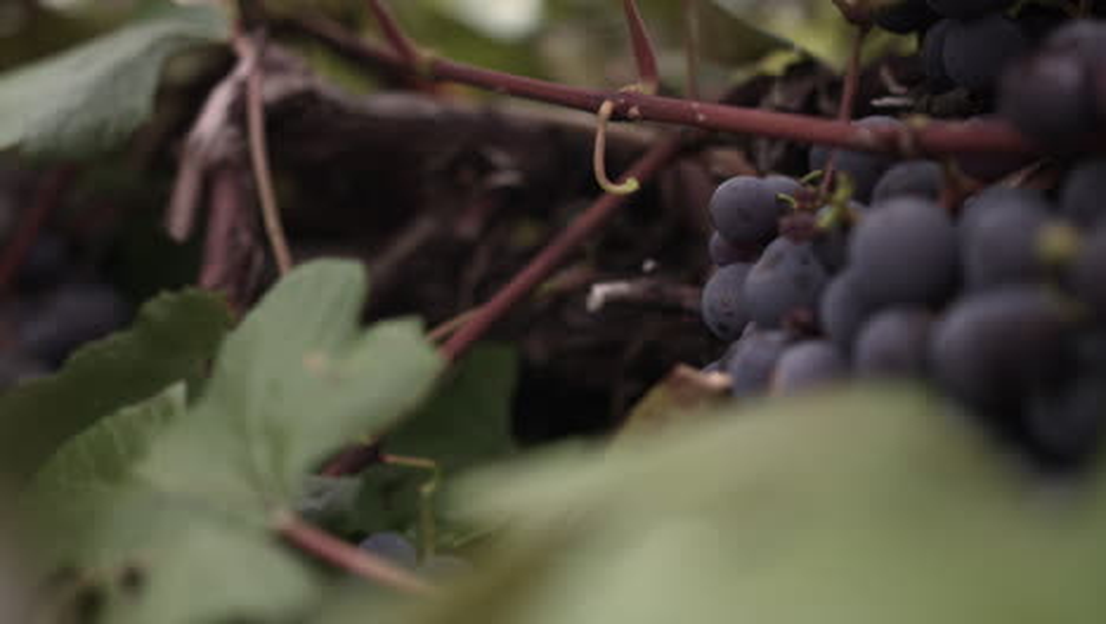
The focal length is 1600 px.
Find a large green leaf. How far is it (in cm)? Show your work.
Pixel: (294, 393)
Edges: (164, 490), (414, 322)
Apparent size = √((414 - 164)² + (490 - 322)²) = 301 px
Real size ≈ 3.8 cm
Depth = focal length × real size / apparent size = 1600 × 3.8 / 301 = 20.2 cm
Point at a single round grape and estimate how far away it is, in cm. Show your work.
Pixel: (1000, 348)
Edges: (939, 379), (1064, 317)
Apparent size = √((1064 - 939)² + (379 - 317)²) = 140 px
Real size ≈ 1.5 cm
Depth = focal length × real size / apparent size = 1600 × 1.5 / 140 = 17.1 cm
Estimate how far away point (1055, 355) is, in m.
0.17
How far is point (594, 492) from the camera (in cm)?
16.3
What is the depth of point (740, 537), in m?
0.16
